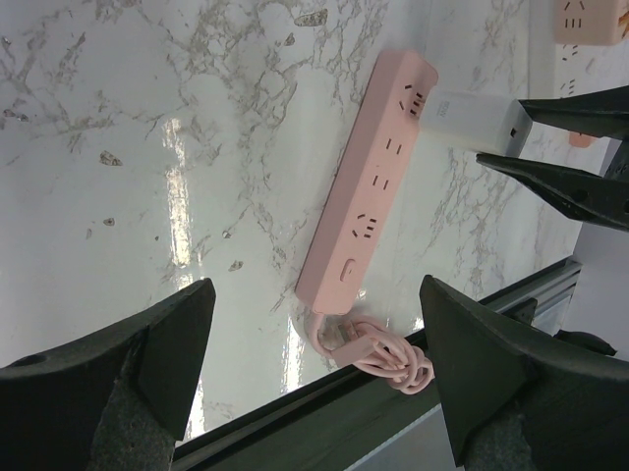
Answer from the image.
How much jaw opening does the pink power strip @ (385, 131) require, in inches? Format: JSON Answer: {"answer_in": 1.9}
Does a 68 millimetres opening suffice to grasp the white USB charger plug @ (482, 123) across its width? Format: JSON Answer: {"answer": true}
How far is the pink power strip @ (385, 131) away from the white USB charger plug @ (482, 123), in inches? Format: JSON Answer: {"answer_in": 2.6}
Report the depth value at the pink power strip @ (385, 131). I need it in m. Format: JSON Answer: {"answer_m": 0.273}
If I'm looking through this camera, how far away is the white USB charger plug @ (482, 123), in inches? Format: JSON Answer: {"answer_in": 9.3}
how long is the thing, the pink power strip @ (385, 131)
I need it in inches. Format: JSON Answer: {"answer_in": 7.9}
